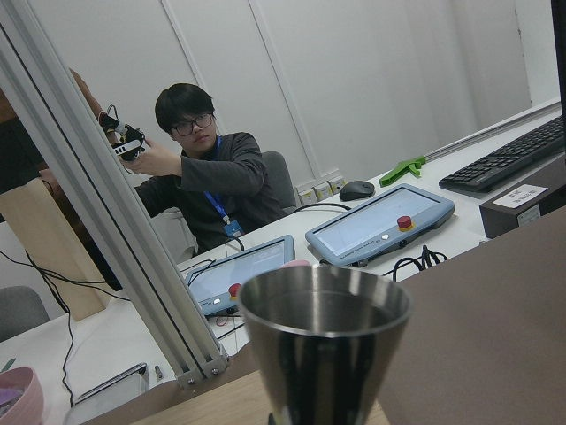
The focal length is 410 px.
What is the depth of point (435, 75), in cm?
231.2
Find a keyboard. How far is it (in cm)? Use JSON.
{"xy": [541, 142], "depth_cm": 96.2}
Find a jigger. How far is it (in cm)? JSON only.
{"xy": [325, 325], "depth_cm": 18.4}
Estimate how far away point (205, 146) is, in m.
1.459
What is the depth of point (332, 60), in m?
2.312
